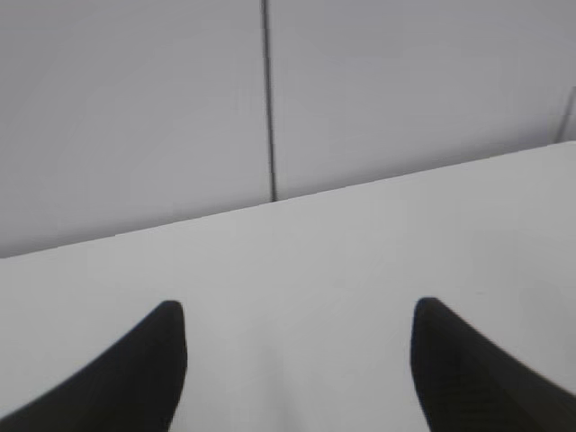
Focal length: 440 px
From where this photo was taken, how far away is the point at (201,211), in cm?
48.5 centimeters.
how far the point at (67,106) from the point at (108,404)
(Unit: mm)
367 millimeters.
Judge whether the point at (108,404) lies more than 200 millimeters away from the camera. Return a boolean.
False
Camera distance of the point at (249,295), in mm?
358 millimeters.
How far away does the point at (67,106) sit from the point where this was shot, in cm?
38.4 centimeters.
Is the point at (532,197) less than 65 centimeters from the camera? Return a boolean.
True
